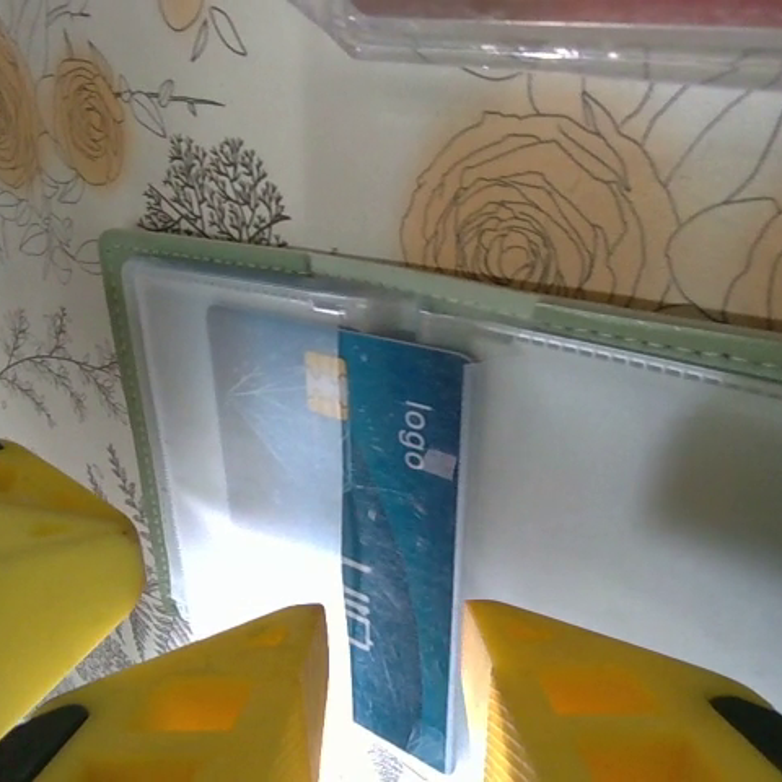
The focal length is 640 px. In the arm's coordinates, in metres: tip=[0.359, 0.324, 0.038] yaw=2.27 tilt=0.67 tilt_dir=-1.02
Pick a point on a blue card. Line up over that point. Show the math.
Blue card: at (404, 520)
Where the gripper would land: (460, 572)
Gap right in the picture ~ -0.010 m
Gap up in the picture ~ 0.006 m
Picture right, in the arm's axes = (cos(yaw), sin(yaw)) = (cos(2.27), sin(2.27)) = (-0.644, 0.765)
Picture up, in the arm's axes = (-sin(yaw), cos(yaw)) = (-0.765, -0.644)
Move = gap right * picture right + gap up * picture up = -0.010 * (-0.644, 0.765) + 0.006 * (-0.765, -0.644) = (0.002, -0.012) m
Goal = tip + move = (0.359, 0.324) + (0.002, -0.012) = (0.361, 0.312) m
Distance to move = sqrt(0.002**2 + (-0.012)**2) = 0.012 m
Lined up before the move (within 0.02 m)? 0.012 < 0.02, so yes
